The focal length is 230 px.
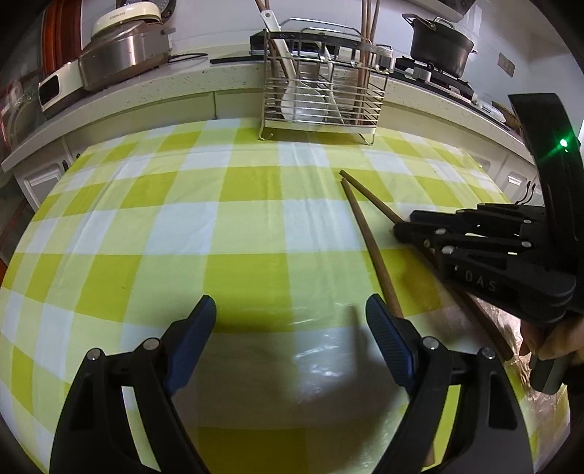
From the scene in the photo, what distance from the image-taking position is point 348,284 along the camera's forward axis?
147 mm

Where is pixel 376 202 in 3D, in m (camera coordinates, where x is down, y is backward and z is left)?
(-0.036, -0.203, -0.082)

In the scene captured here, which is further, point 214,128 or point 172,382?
point 214,128

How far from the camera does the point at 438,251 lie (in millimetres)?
112

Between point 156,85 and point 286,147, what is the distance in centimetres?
23.9

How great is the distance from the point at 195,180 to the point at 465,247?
9.24 inches

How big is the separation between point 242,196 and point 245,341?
0.415ft

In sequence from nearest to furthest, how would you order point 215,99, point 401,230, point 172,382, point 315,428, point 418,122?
1. point 172,382
2. point 315,428
3. point 401,230
4. point 215,99
5. point 418,122

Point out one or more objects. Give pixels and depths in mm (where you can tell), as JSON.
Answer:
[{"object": "rice cooker", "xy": [124, 55]}, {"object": "wire utensil rack", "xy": [321, 98]}, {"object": "dark pot", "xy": [442, 44]}, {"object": "kitchen counter", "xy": [146, 84], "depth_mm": 232}]

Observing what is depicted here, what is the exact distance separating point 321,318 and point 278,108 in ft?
0.80

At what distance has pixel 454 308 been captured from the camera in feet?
0.44

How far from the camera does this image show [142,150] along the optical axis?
0.26m

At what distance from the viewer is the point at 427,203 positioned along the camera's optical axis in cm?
21.5

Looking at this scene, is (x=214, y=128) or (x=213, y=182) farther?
(x=214, y=128)

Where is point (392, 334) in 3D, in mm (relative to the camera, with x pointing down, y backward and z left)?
(40, -81, -42)

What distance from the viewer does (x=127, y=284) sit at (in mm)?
131

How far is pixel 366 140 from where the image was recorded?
0.29 m

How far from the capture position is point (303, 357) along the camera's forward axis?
0.373 feet
